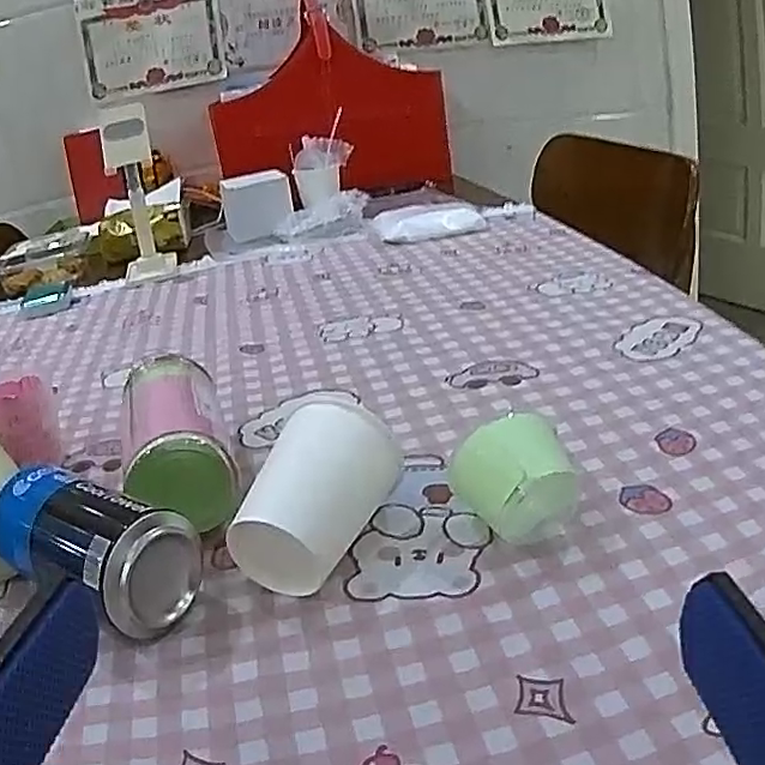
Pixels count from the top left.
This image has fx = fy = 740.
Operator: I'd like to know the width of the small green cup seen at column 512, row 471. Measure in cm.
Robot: Around 5.6 centimeters, I'd say.
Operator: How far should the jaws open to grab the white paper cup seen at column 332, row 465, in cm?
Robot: About 5.9 centimeters.
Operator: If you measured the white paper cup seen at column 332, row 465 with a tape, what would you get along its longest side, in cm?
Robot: I make the white paper cup seen at column 332, row 465 about 10.6 centimeters.
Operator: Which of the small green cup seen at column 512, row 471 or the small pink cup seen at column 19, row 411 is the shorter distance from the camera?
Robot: the small green cup
